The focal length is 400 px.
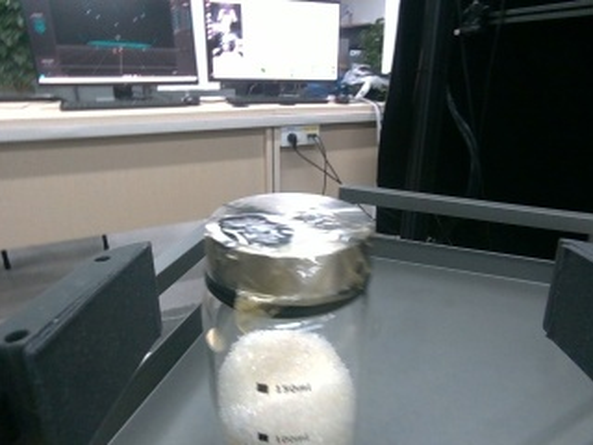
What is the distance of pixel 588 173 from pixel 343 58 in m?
1.374

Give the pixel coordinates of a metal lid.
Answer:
[288,267]

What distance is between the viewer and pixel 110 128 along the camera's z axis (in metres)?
1.412

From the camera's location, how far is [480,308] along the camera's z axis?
0.899 ft

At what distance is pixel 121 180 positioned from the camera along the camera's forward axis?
149.6cm

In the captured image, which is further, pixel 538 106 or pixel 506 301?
pixel 538 106

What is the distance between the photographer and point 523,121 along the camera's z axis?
3.834ft

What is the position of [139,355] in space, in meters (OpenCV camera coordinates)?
(-0.033, 0.028, 0.086)

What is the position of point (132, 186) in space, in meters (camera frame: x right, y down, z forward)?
(-0.603, -0.133, 1.519)

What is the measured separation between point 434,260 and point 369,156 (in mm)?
1629

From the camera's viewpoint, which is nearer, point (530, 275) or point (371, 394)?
point (371, 394)

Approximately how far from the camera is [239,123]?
62.54 inches

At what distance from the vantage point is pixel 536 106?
1.127m

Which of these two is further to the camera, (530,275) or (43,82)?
(43,82)

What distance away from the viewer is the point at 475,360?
23.1 cm

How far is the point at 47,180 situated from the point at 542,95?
1580 millimetres

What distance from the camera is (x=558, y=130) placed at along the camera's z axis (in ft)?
3.544

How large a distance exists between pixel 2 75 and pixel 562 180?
4.157 m
